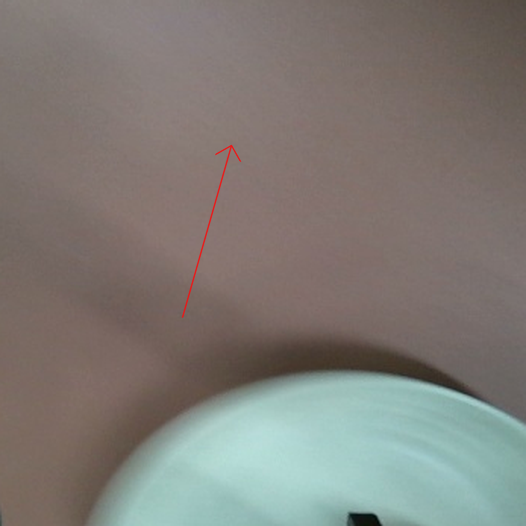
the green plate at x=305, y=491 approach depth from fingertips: 95 millimeters
